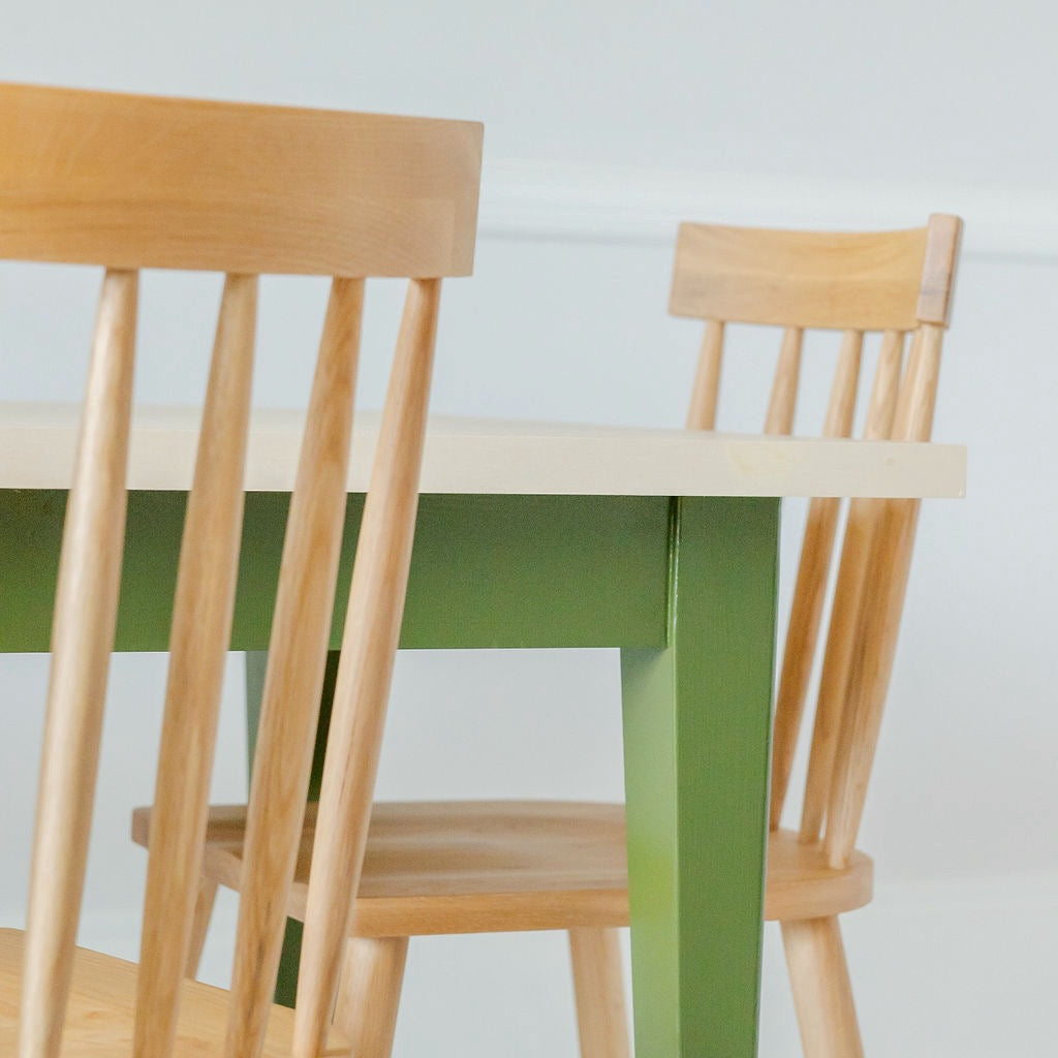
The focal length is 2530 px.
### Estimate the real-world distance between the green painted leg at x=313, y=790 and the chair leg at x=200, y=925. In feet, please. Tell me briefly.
Around 0.4 feet, point to point.

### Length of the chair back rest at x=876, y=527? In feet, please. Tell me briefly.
It measures roughly 1.3 feet.

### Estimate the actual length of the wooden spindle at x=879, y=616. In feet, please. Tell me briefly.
It's 1.1 feet long.

